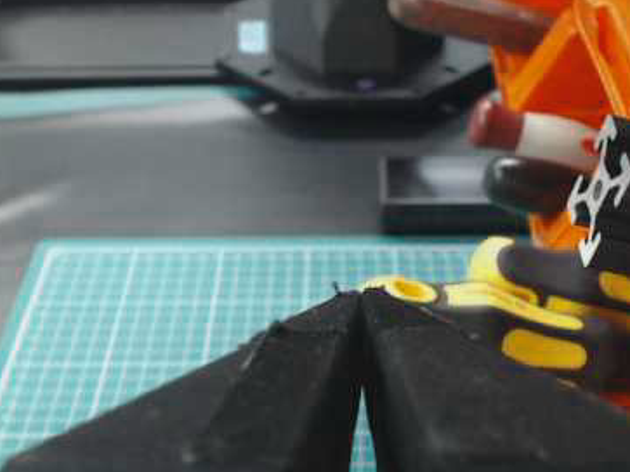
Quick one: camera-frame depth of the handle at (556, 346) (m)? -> 0.294 meters.
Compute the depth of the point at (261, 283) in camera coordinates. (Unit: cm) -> 57.6 centimeters.
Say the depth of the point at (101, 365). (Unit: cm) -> 53.4 centimeters.
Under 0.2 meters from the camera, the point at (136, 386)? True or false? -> False.
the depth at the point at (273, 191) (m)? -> 0.635 meters.
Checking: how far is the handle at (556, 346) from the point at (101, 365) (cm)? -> 29.2 centimeters.
